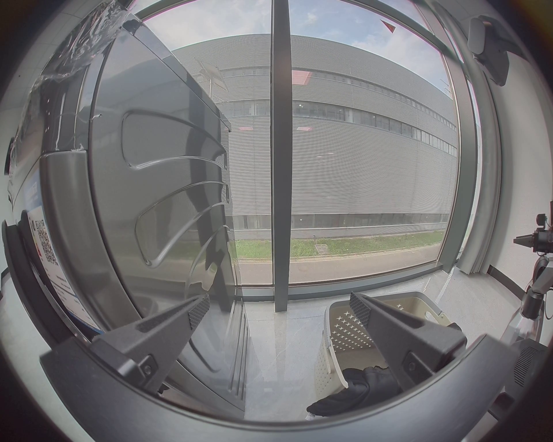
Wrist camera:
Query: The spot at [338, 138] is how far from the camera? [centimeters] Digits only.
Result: 67.5
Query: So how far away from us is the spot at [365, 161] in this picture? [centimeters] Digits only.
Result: 71.4
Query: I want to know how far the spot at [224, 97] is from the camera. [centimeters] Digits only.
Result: 58.3
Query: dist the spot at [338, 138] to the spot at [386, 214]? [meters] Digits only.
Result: 0.556
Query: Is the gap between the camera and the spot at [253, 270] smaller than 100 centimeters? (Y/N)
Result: Y.
